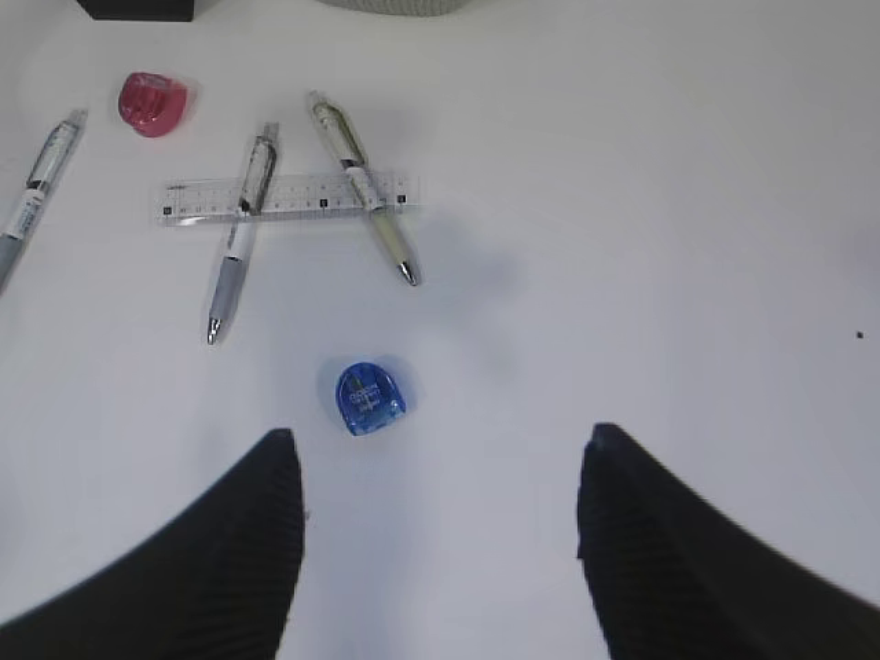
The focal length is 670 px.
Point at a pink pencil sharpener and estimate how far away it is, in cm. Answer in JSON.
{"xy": [151, 99], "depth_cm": 44.1}
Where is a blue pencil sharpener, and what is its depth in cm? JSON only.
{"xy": [371, 404], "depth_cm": 39.8}
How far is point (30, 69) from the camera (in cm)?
46.7
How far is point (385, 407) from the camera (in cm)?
39.9
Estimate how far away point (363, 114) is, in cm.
45.1
